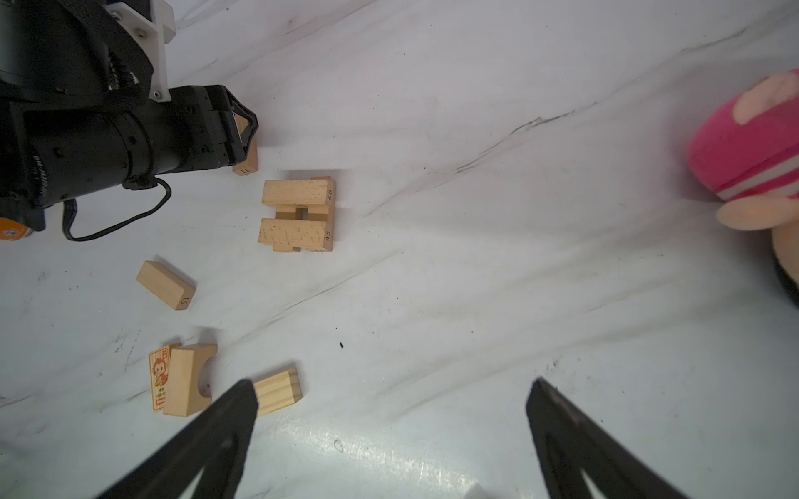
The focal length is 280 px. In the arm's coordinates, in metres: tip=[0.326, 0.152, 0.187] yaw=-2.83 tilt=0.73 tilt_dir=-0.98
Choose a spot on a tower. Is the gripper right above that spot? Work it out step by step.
Tower: pixel (299, 213)
Going straight down, the gripper lands at: (432, 336)
Gap right in the picture ≈ -0.140 m
Gap up in the picture ≈ 0.119 m
Picture right, in the arm's axes = (cos(yaw), sin(yaw)) = (cos(-2.83), sin(-2.83)) = (-0.952, -0.307)
Picture up, in the arm's axes = (-sin(yaw), cos(yaw)) = (0.307, -0.952)
Move = gap right × picture right + gap up × picture up = -0.140 × (-0.952, -0.307) + 0.119 × (0.307, -0.952) = (0.170, -0.070) m
Target = tip + move = (0.326, 0.152) + (0.170, -0.070) = (0.496, 0.082) m
Distance to move = √(0.170² + (-0.070)²) = 0.184 m
Lined up (within 0.02 m)? 0.184 ≥ 0.02, so no
